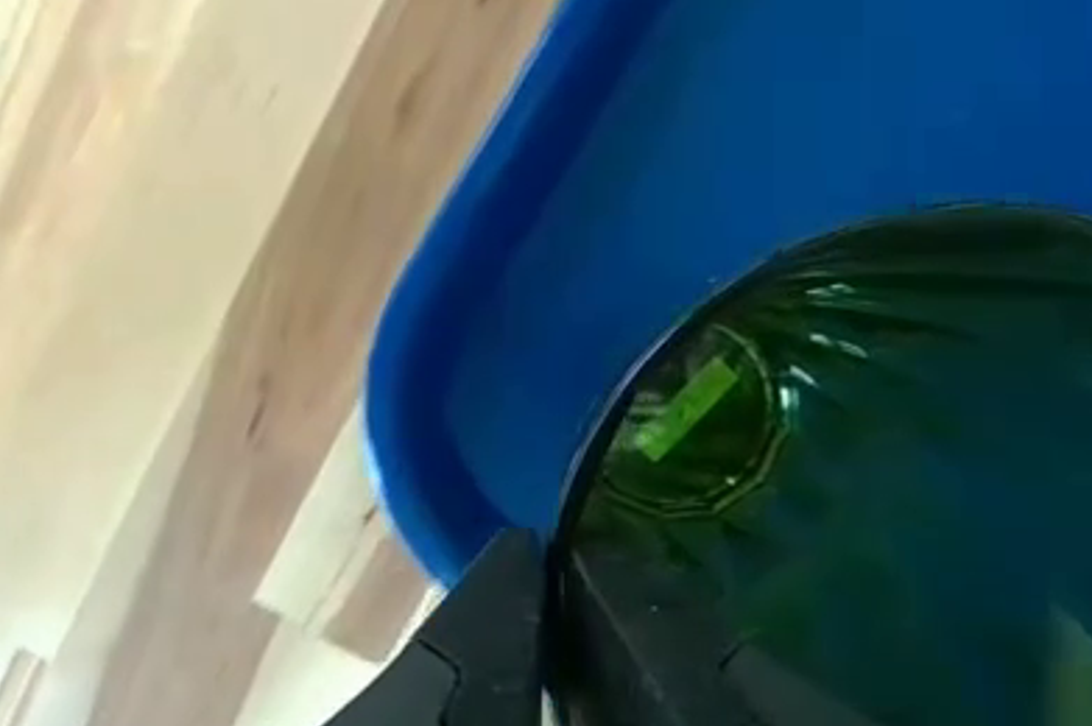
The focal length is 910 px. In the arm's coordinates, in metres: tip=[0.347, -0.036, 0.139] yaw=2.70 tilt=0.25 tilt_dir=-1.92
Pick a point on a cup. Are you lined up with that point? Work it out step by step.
Cup: at (973, 545)
Where the gripper would land: (525, 424)
Gap right in the image ≈ 0.058 m
Gap up in the image ≈ -0.001 m
Image right, in the arm's axes = (cos(yaw), sin(yaw)) = (cos(2.70), sin(2.70)) = (-0.904, 0.427)
Image up, in the arm's axes = (-sin(yaw), cos(yaw)) = (-0.427, -0.904)
Move = gap right × image right + gap up × image up = 0.058 × (-0.904, 0.427) + (-0.001) × (-0.427, -0.904) = (-0.052, 0.026) m
Goal = tip + move = (0.347, -0.036) + (-0.052, 0.026) = (0.295, -0.010) m
Length of the move = √((-0.052)² + 0.026²) = 0.058 m
Lined up (within 0.02 m)? 0.058 ≥ 0.02, so no
